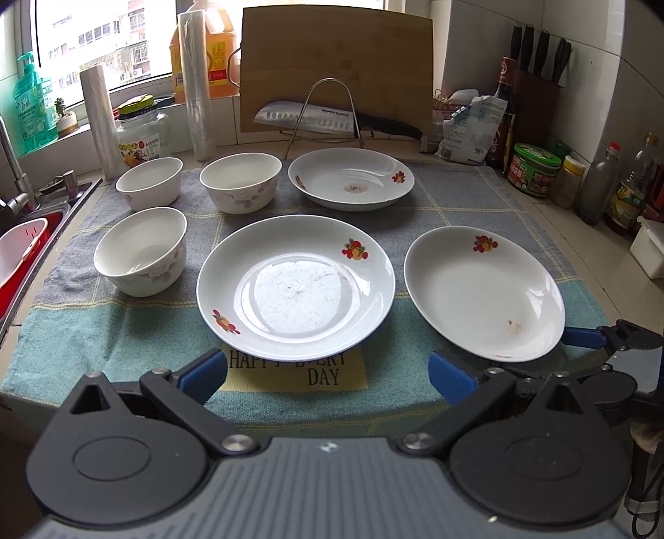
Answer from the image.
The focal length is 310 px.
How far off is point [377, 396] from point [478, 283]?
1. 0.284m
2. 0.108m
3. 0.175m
3. 0.175m
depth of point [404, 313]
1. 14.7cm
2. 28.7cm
2. 28.7cm
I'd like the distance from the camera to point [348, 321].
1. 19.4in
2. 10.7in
2. 10.7in
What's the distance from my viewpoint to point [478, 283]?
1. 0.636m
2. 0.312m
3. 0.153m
2. 0.312m
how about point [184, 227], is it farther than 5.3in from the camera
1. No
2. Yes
2. Yes
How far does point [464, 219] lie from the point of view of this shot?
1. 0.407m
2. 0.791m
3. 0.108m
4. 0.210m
1. 0.407m
